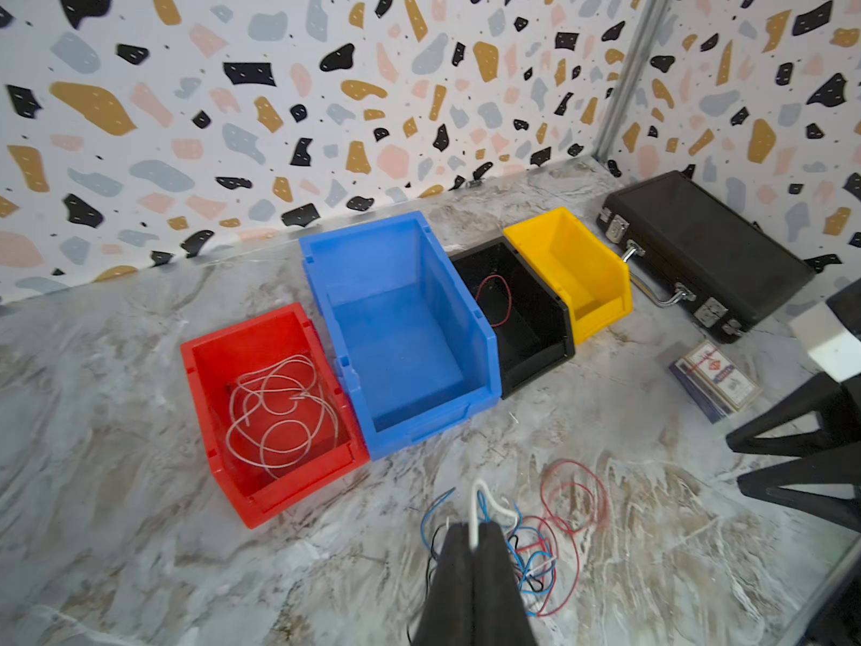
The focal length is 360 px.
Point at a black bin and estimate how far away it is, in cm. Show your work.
Pixel: (540, 364)
Edges: (493, 240), (543, 374)
Apparent size = sqrt((543 - 493)**2 + (374 - 240)**2) = 143 px
Real size ~ 18.5 cm
Depth = focal length * real size / apparent size = 360 * 18.5 / 143 = 46.6 cm
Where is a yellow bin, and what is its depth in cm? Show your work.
Pixel: (578, 264)
Edges: (543, 214), (612, 323)
Apparent size = sqrt((612 - 543)**2 + (323 - 214)**2) = 129 px
Real size ~ 18.6 cm
Depth = focal length * real size / apparent size = 360 * 18.6 / 129 = 51.9 cm
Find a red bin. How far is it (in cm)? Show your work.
Pixel: (304, 492)
Edges: (236, 324), (304, 497)
Apparent size = sqrt((304 - 236)**2 + (497 - 324)**2) = 186 px
Real size ~ 18.4 cm
Depth = focal length * real size / apparent size = 360 * 18.4 / 186 = 35.6 cm
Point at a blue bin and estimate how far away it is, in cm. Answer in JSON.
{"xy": [411, 358], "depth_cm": 47.4}
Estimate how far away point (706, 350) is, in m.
0.497
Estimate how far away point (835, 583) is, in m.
0.389
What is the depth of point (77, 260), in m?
0.452
